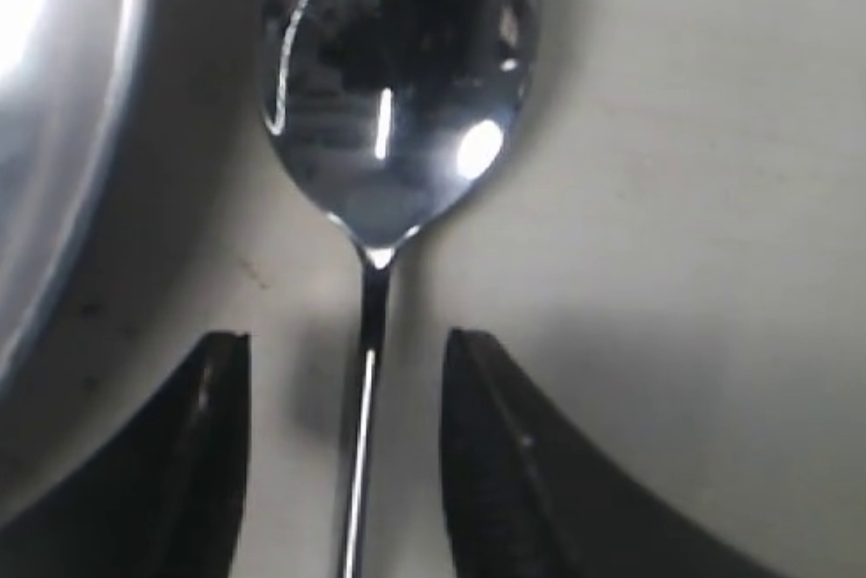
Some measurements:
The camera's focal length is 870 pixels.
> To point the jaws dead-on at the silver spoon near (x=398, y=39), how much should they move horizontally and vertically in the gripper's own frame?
right by 0.6 centimetres; up by 4.8 centimetres
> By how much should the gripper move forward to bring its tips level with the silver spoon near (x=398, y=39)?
roughly 0.6 centimetres
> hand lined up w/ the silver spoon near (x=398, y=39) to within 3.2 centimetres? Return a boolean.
false
